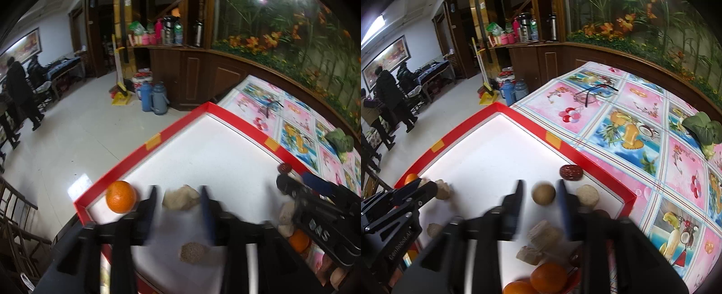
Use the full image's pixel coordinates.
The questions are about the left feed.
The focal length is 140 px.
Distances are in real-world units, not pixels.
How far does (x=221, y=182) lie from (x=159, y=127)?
4.315ft

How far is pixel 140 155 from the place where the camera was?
0.17m

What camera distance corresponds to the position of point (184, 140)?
211 mm

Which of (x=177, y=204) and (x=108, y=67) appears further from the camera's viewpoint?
(x=108, y=67)

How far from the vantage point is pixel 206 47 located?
103.4 cm

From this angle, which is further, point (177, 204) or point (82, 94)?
point (82, 94)

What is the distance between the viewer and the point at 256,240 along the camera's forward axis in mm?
57

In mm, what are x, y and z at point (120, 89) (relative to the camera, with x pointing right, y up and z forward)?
(-839, 915, 1741)

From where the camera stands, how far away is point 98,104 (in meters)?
1.76

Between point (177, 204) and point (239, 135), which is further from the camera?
point (239, 135)

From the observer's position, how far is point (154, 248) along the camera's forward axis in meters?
0.12

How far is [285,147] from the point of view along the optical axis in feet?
0.76

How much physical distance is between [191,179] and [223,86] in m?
1.32

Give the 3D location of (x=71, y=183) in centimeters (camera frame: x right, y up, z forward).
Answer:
(-97.9, -28.0, 97.4)

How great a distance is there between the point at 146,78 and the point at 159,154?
5.316ft

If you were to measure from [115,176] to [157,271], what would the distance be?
118 millimetres

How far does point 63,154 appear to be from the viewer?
117.5 cm
